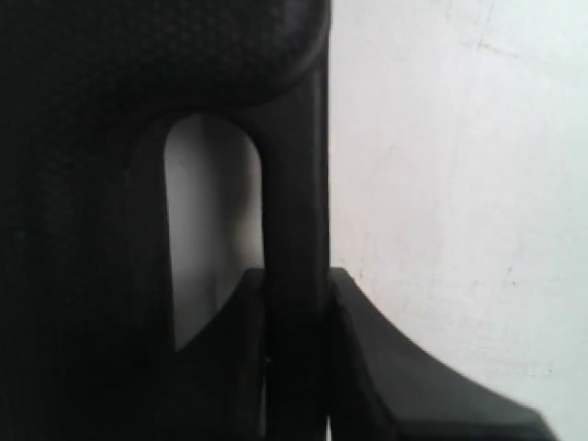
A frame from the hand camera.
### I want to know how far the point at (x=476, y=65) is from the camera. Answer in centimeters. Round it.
About 12 centimeters.

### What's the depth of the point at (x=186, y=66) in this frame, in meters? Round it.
About 0.07 meters.

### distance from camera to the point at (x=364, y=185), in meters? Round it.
About 0.13 meters.

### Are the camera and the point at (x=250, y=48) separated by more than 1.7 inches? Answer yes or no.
Yes.

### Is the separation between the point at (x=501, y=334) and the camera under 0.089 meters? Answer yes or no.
No.

